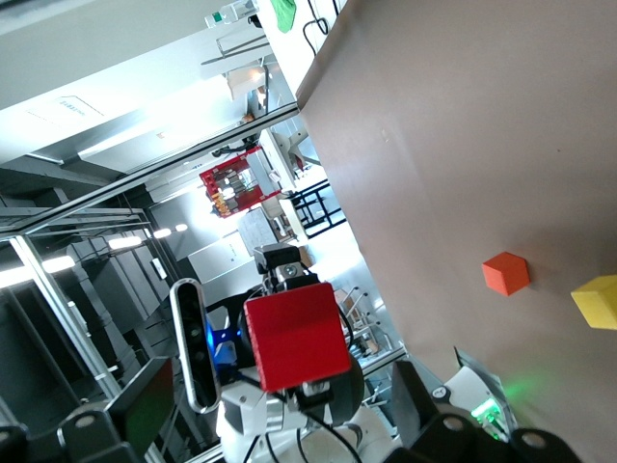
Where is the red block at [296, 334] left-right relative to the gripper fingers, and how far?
The arm's lateral step to align the jaws with the red block at [296, 334] is 0.1 in right.
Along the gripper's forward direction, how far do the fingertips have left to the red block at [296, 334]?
Depth-wise, along the approach, the red block at [296, 334] lies in front of the fingers by 1.8 in.
